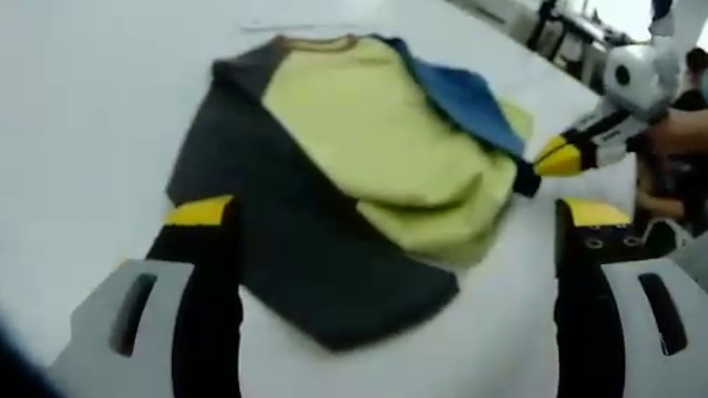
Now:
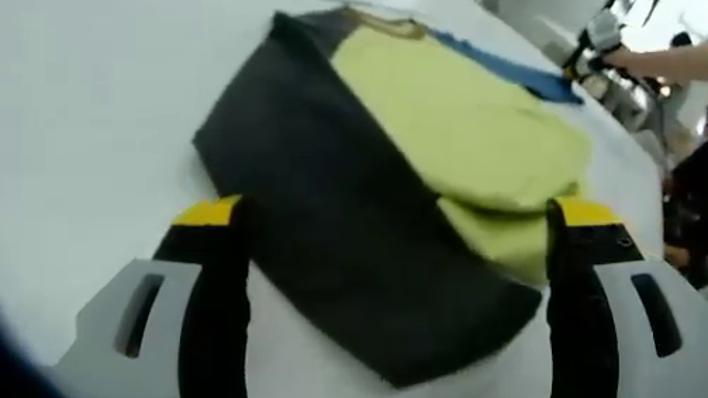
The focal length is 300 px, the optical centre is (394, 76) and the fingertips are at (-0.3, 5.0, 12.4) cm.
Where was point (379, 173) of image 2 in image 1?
[307, 185]
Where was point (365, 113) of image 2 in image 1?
[294, 137]
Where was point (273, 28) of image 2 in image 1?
[214, 78]
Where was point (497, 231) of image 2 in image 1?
[411, 224]
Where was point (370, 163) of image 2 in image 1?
[299, 178]
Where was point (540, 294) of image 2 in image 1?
[454, 275]
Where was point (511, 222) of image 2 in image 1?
[423, 215]
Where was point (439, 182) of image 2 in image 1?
[356, 188]
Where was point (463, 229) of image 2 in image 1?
[381, 225]
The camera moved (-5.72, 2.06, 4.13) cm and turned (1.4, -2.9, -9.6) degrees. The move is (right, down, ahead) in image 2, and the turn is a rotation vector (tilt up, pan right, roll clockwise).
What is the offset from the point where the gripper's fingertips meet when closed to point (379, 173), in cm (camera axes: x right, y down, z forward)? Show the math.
Same point in image 1: (307, 185)
Lens distortion: too large to triangulate
Depth by eye ≈ 15.8 cm
Right of the camera ≈ -0.8 cm
Down from the camera ≈ 5.3 cm
From the fingertips = (right, down, depth) - fingertips = (-0.8, 5.3, 15.8) - (-0.3, 5.0, 12.4) = (-0.5, 0.3, 3.4) cm
Between the fingers? no
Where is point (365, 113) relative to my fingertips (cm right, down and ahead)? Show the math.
Same point in image 1: (294, 137)
Lens distortion: too large to triangulate
Depth by eye ≈ 19.3 cm
Right of the camera = (x - centre x) * depth / focal length = (365 - 394) * 19.3 / 300 = -1.9 cm
Down from the camera = (y - centre y) * depth / focal length = (113 - 76) * 19.3 / 300 = 2.4 cm
From the fingertips = (right, down, depth) - fingertips = (-1.9, 2.4, 19.3) - (-0.3, 5.0, 12.4) = (-1.6, -2.6, 6.9) cm
Between the fingers? no
